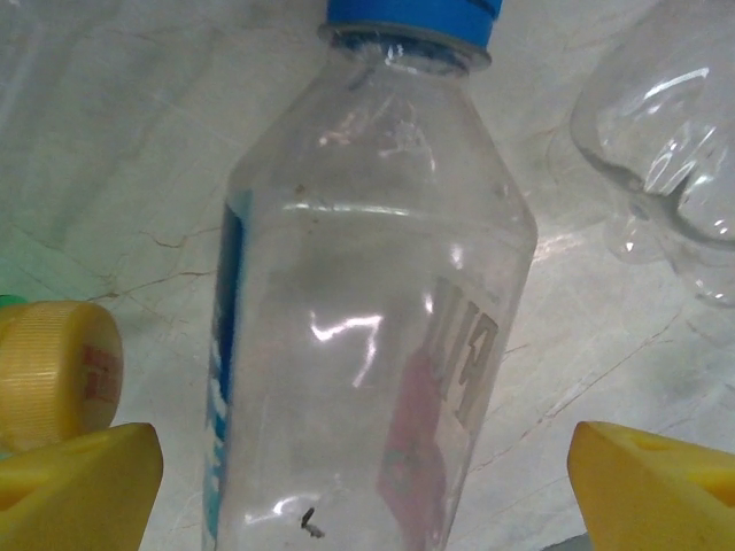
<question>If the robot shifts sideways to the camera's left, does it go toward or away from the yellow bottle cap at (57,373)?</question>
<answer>Toward</answer>
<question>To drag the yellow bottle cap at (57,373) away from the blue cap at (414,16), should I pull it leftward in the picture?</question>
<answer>Yes</answer>
